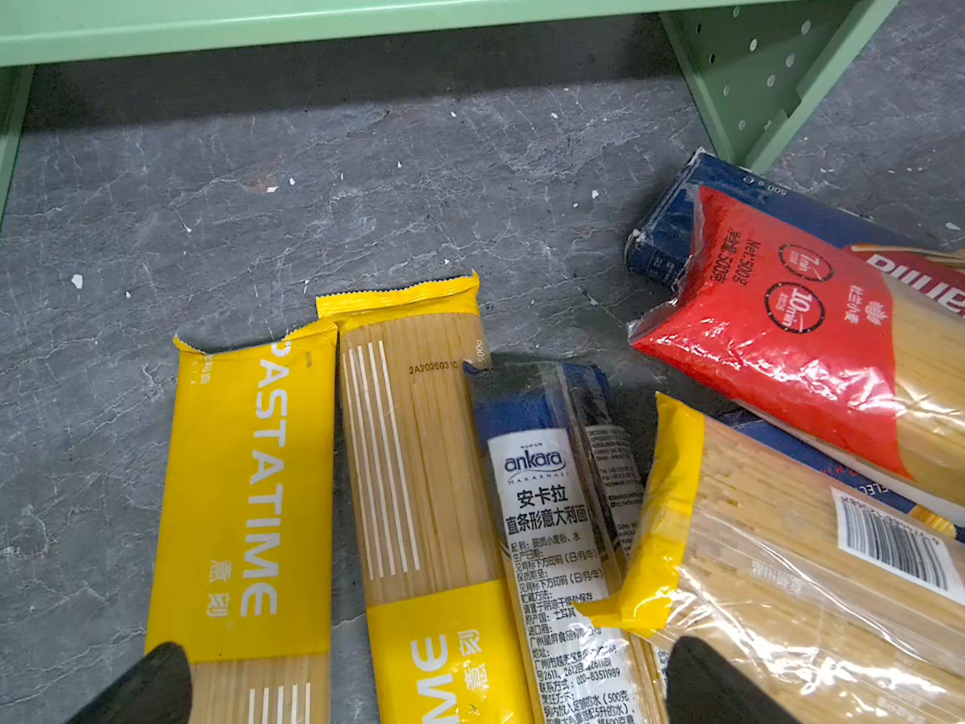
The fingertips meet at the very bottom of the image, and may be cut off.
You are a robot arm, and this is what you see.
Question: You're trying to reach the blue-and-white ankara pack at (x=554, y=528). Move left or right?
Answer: right

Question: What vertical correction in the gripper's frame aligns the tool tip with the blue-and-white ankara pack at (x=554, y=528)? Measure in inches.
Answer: down: 2.0

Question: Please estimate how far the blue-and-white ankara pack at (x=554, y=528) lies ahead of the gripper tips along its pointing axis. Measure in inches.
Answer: 3.9

